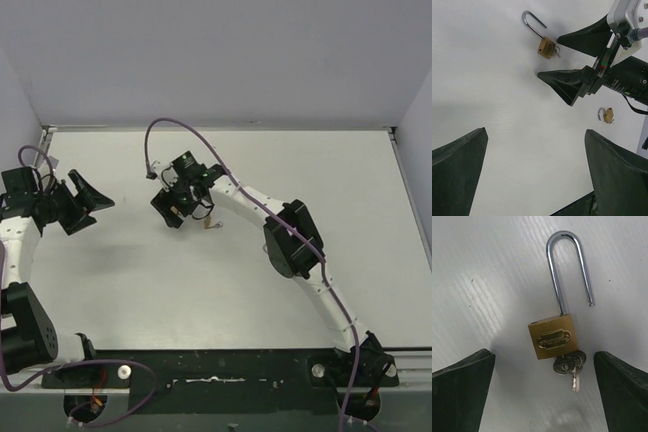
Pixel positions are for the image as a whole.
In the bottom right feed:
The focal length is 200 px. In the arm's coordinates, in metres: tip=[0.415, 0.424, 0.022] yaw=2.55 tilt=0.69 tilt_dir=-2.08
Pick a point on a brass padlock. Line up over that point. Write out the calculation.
Brass padlock: at (552, 339)
Going straight down, the gripper lands at: (543, 353)
Error right in the picture ≈ 0.007 m
Error up in the picture ≈ 0.013 m
Picture right, in the arm's axes = (cos(yaw), sin(yaw)) = (cos(2.55), sin(2.55)) = (-0.830, 0.558)
Picture up, in the arm's axes = (-sin(yaw), cos(yaw)) = (-0.558, -0.830)
Move = error right × picture right + error up × picture up = 0.007 × (-0.830, 0.558) + 0.013 × (-0.558, -0.830) = (-0.013, -0.007) m
Target = tip + move = (0.415, 0.424) + (-0.013, -0.007) = (0.402, 0.417) m
Distance to move = √((-0.013)² + (-0.007)²) = 0.015 m
Lined up before the move (within 0.02 m)? 0.015 < 0.02, so yes
